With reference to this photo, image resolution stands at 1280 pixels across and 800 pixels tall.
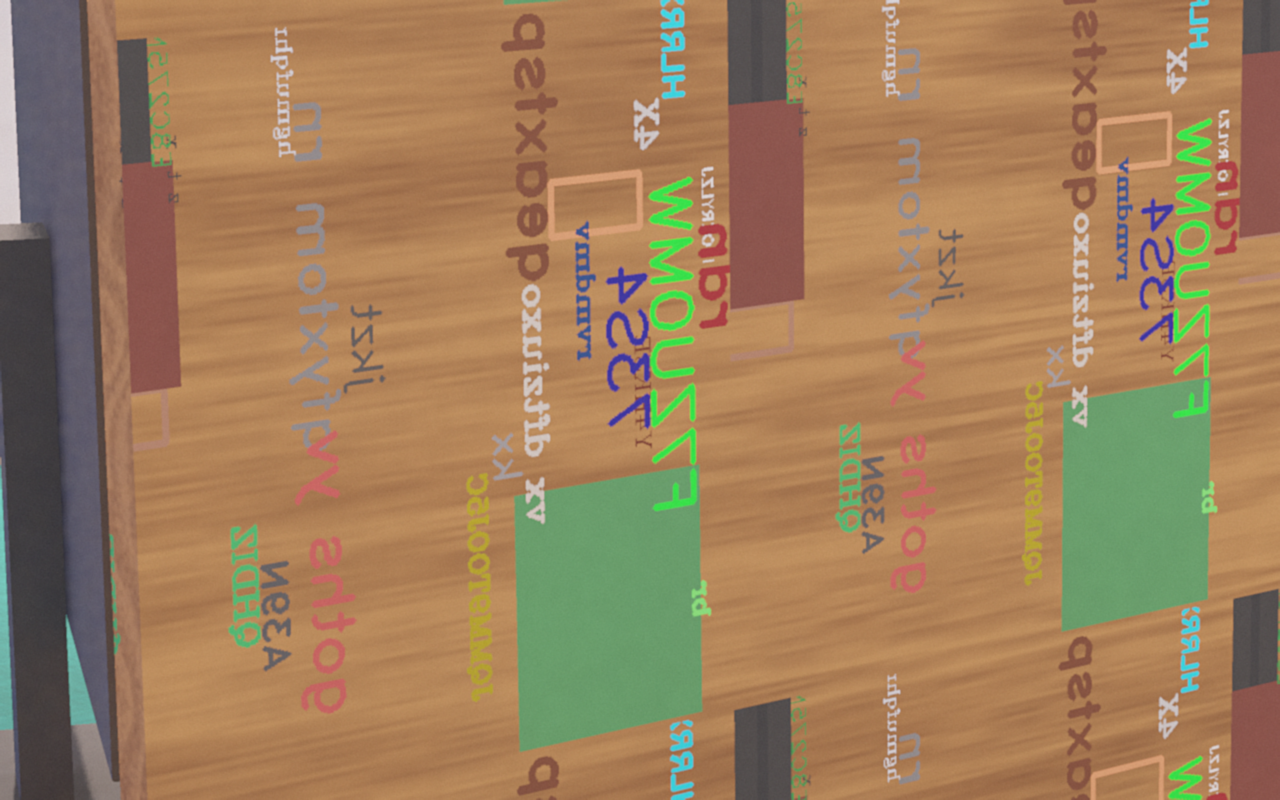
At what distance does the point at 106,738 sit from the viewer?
151.1cm

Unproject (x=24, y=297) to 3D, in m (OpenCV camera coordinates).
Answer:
(-0.284, -0.047, 1.706)

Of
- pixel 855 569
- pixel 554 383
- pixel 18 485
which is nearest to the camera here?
pixel 554 383

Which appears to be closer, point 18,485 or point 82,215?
point 82,215

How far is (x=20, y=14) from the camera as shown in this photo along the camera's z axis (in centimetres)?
188.6

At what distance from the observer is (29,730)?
1743 mm

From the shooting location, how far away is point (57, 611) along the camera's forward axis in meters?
1.74

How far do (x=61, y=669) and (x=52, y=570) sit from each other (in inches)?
1.89

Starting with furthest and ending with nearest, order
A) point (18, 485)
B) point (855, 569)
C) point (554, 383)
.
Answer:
point (18, 485) > point (855, 569) > point (554, 383)

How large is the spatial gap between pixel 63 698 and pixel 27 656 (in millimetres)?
27

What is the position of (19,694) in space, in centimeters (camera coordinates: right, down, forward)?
(-29.2, 13.9, 173.9)

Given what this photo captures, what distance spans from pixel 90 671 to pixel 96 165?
348 mm

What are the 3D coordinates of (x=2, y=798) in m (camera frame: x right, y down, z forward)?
(-0.304, 0.190, 1.760)

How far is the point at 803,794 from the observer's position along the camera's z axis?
5.050 ft

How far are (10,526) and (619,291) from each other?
1.355ft

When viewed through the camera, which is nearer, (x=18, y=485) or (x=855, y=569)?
(x=855, y=569)

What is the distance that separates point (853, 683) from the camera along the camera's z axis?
5.077 feet

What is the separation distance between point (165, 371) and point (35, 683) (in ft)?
1.49

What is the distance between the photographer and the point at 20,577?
5.671 feet

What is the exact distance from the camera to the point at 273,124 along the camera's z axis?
1.34 metres

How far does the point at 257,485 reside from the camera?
1354 mm

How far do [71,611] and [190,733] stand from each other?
38.1 centimetres
